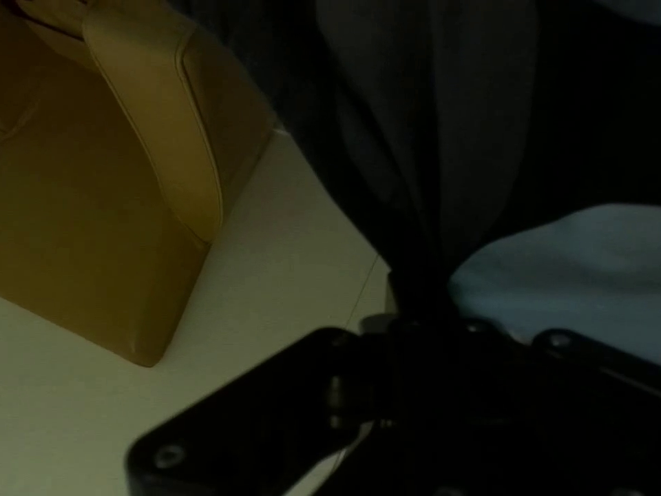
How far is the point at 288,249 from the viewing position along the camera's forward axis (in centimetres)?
122.2

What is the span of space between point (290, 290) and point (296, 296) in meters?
0.022

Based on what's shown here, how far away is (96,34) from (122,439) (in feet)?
2.838

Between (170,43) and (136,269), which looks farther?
(136,269)

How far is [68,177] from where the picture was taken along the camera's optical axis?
3.546ft

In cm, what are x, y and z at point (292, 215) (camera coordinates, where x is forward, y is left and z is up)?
(126.4, 9.5, 8.2)

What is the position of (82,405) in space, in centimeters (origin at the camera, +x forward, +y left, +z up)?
(109.2, 54.4, -34.5)

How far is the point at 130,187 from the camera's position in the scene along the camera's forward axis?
107.7cm

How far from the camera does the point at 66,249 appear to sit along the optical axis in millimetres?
1078

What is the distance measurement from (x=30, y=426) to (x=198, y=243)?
0.535 m

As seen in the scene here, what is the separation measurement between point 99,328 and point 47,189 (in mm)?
324

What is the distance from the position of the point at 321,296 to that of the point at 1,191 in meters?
0.743

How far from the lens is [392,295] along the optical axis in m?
0.156

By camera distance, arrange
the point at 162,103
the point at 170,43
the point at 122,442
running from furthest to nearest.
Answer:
the point at 122,442, the point at 162,103, the point at 170,43

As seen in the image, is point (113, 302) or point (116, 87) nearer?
point (116, 87)

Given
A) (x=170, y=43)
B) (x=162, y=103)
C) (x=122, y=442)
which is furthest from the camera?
(x=122, y=442)

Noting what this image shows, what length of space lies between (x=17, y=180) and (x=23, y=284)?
0.228m

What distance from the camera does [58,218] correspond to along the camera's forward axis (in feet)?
3.541

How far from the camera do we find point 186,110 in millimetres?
579

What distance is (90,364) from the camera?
3.664ft

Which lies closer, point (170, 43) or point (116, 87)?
point (170, 43)

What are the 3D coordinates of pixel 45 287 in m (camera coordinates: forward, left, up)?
(1.085, 0.621, -0.086)

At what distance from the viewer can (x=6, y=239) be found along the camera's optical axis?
3.573 ft
